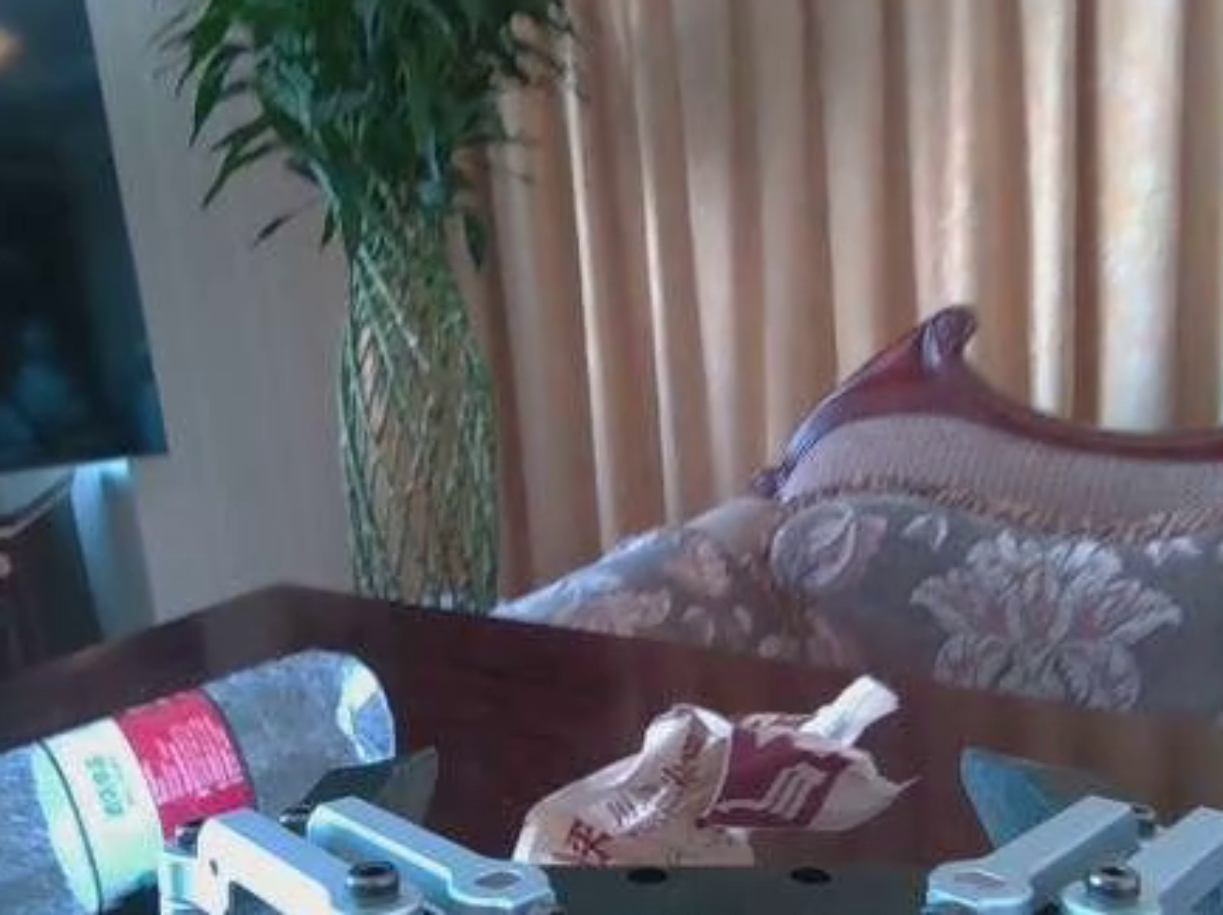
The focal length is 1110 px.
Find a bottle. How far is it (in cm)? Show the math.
Location: (29, 840)
Edges: (35, 744), (93, 912)
Span in the image = √((93 - 35)² + (912 - 744)²) = 178 px
True span ≈ 6.0 cm
Distance = focal length × true span / span in the image = 1110 × 6.0 / 178 = 37.4 cm
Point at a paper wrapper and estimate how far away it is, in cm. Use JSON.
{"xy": [707, 778], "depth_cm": 32.2}
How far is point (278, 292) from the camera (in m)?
2.822
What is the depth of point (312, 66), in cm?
189.0
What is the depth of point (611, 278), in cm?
261.8
